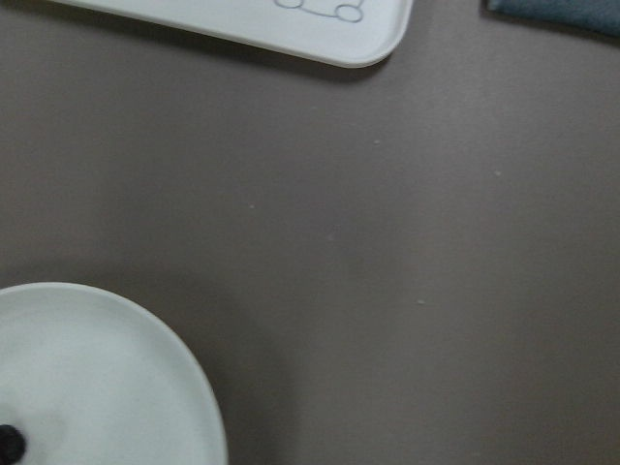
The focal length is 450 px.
What's the as-the-crow-flies distance from the point at [541, 337] to the point at [403, 313], in mm?
84mm

Give an estimate of the distance between the point at [209, 169] and the point at [248, 350]. [mm]
113mm

distance from camera to the point at [226, 170], in mm?
280mm

